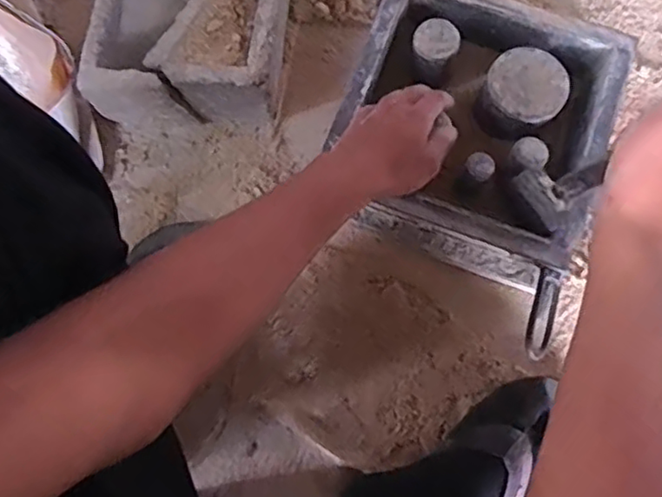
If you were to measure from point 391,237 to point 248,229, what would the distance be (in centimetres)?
32.9

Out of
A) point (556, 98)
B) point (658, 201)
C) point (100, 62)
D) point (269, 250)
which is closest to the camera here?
point (658, 201)

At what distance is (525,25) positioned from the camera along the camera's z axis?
0.604m

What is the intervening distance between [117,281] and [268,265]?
93 mm

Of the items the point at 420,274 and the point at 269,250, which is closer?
the point at 269,250

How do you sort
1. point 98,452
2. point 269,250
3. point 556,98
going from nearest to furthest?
point 98,452
point 269,250
point 556,98

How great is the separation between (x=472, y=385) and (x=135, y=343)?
442 mm

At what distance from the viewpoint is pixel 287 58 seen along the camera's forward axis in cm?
72.2

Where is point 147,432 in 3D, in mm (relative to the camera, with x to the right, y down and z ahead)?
(-89, 87, 314)

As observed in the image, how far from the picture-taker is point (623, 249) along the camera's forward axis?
1.125 feet

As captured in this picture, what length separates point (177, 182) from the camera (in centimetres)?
70.8

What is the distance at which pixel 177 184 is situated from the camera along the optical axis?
70.8cm

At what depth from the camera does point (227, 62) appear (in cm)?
64.0

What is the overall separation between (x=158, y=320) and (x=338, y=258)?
378mm

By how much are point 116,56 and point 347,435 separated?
18.35 inches

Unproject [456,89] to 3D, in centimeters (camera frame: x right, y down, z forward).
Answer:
(13.1, -16.9, 65.6)

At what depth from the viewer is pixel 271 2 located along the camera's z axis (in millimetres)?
631

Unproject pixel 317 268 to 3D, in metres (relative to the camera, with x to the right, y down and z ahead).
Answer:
(-0.015, 0.018, 0.684)

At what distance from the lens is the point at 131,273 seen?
32.7 cm

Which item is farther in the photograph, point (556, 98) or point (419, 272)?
point (419, 272)

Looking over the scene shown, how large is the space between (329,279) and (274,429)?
0.533 feet

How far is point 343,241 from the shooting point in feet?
2.237
